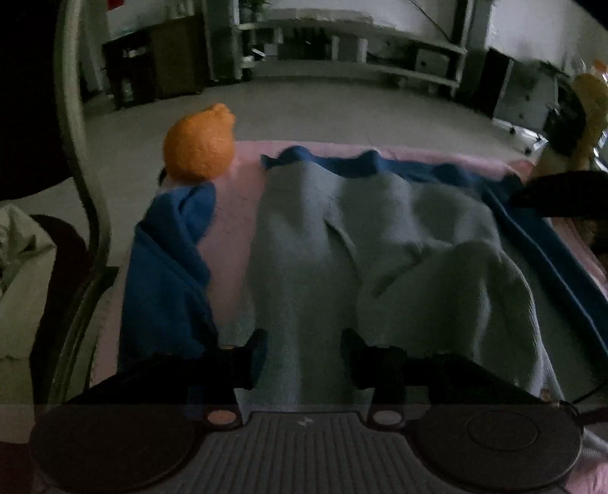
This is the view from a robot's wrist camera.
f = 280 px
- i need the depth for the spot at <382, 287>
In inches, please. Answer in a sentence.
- The distance between the camera and the spot at <382, 287> comes out to 9.4in.
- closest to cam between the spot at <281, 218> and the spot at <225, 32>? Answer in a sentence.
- Of the spot at <281, 218> and the spot at <225, 32>, the one in front from the camera's view is the spot at <281, 218>.
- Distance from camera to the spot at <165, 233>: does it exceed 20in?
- no
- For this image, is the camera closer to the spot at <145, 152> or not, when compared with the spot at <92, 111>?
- yes
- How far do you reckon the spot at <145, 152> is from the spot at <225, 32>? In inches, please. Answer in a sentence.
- A string stretched from the spot at <145, 152> to the spot at <225, 32> would measure 42.8in.
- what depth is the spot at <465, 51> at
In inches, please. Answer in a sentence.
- Relative to the camera, the spot at <465, 51> sits at a depth of 51.9in.
